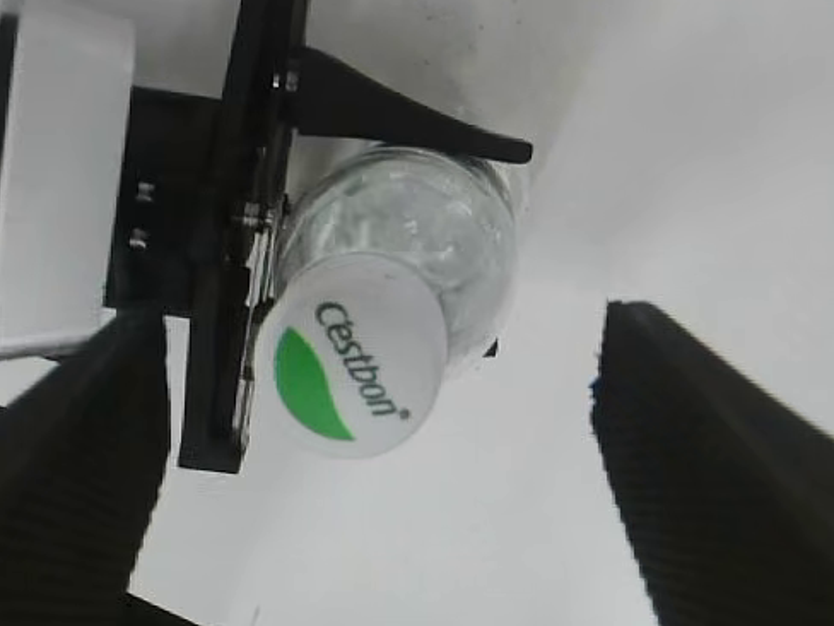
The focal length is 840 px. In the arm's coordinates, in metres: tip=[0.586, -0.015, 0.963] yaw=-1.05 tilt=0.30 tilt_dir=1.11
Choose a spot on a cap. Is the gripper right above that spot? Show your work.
Cap: at (349, 354)
Where the gripper would land: (398, 334)
Offset right in the picture ≈ -0.008 m
Offset up in the picture ≈ -0.004 m
Picture right, in the arm's axes = (cos(yaw), sin(yaw)) = (cos(-1.05), sin(-1.05)) = (0.498, -0.867)
Picture up, in the arm's axes = (-sin(yaw), cos(yaw)) = (0.867, 0.498)
Move = offset right × picture right + offset up × picture up = -0.008 × (0.498, -0.867) + (-0.004) × (0.867, 0.498) = (-0.007, 0.005) m
New position = tip + move = (0.586, -0.015) + (-0.007, 0.005) = (0.579, -0.010) m
Distance to move = √((-0.007)² + 0.005²) = 0.009 m
Lined up (within 0.02 m)? 0.009 < 0.02, so yes
